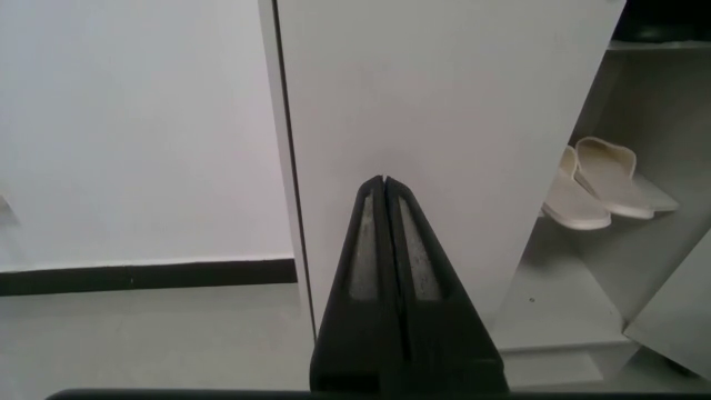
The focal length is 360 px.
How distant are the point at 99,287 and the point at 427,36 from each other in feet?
2.872

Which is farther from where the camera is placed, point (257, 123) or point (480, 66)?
point (257, 123)

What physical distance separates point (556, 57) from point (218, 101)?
1.581ft

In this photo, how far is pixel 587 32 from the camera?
0.901 ft

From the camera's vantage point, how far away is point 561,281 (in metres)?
0.682

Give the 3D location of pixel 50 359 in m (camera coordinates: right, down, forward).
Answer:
(-0.599, 0.303, 0.717)

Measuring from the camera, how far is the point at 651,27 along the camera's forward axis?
34.6 centimetres

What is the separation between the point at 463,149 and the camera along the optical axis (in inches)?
12.99

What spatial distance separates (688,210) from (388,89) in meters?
0.485

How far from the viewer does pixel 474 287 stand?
0.465 metres

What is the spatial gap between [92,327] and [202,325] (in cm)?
23.1

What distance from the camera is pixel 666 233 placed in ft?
1.730

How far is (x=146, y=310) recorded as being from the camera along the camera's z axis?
30.97 inches

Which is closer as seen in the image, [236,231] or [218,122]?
[218,122]

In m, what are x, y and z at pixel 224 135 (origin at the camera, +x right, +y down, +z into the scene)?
(-0.219, -0.121, 0.617)

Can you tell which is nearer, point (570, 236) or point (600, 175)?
point (600, 175)

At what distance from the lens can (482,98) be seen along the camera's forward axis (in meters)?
0.301

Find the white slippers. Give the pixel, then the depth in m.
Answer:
[601,182], 0.514 m
